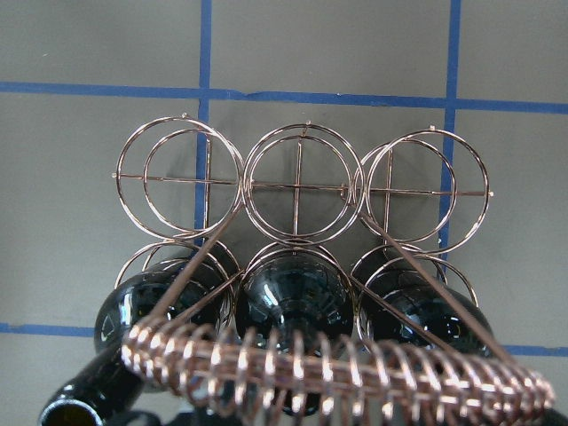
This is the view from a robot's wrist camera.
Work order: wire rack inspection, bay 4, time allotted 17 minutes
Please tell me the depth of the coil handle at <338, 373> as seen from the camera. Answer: 115 millimetres.
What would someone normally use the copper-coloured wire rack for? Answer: It is normally used to hold and store bottles, such as wine bottles.
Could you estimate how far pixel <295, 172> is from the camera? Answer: 398 millimetres.
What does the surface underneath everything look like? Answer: It is a plain grey surface crossed by blue lines.
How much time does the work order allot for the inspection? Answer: 17 minutes
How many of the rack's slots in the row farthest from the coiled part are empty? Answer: Three slots in that row are empty.
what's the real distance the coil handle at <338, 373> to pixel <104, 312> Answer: 176 millimetres.
